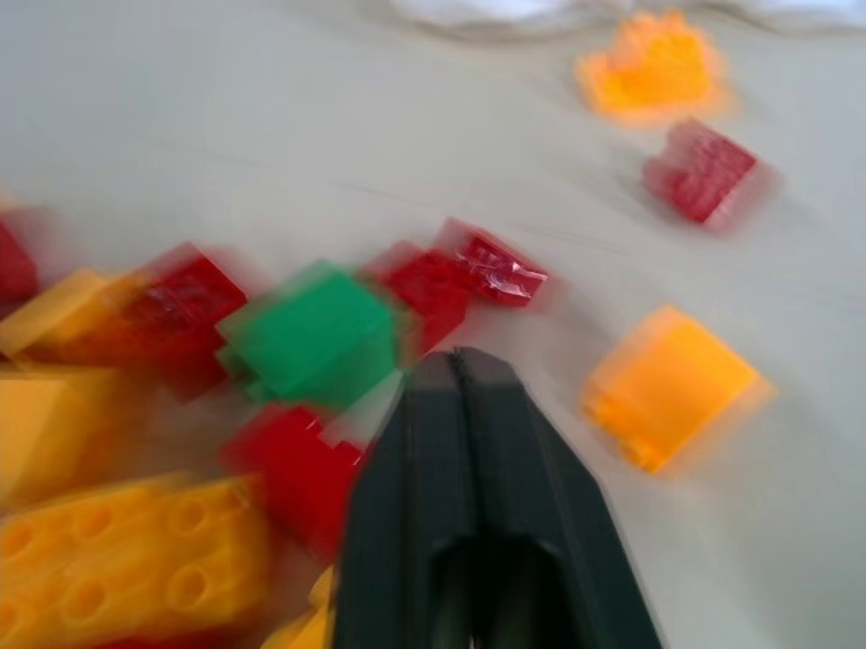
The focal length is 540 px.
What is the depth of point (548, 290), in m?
0.192
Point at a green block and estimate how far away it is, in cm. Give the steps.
Position in the image: (317, 344)
Endpoints: (248, 387), (383, 302)
Span in pixels = sqrt((383 - 248)^2 + (387 - 302)^2) = 160 px
Actual span: about 4.3 cm
Distance from the camera = focal length * actual span / span in pixels = 540 * 4.3 / 160 = 14.5 cm
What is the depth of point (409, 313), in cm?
16.5
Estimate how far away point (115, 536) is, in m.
0.113
